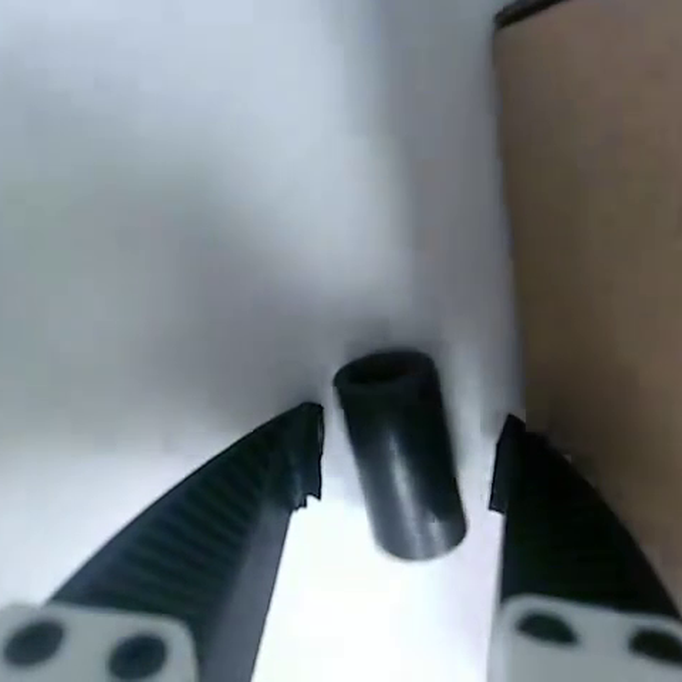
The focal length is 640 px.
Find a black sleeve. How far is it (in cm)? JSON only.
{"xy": [398, 453], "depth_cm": 12.2}
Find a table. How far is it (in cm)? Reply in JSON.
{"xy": [101, 212], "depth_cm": 11.0}
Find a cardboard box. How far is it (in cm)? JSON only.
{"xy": [600, 212], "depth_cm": 9.5}
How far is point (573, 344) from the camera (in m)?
0.112
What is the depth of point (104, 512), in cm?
13.2
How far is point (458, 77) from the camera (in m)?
0.111
